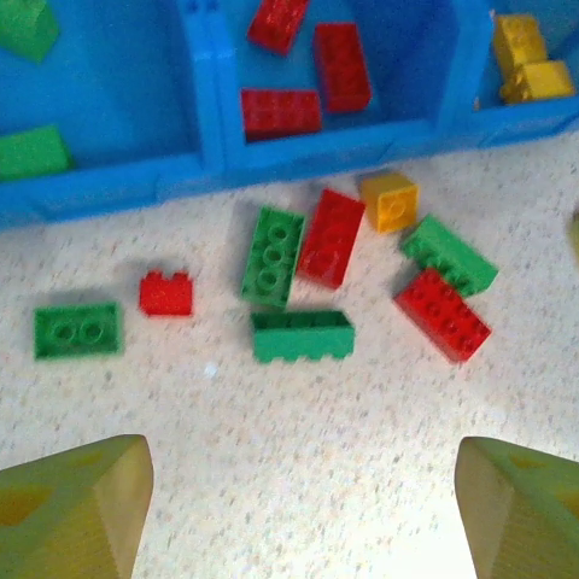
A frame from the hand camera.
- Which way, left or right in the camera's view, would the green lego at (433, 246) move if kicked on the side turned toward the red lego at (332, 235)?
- Right
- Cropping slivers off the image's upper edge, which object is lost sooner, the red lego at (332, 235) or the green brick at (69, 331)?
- The red lego
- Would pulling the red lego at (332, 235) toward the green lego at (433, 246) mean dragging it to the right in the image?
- Yes
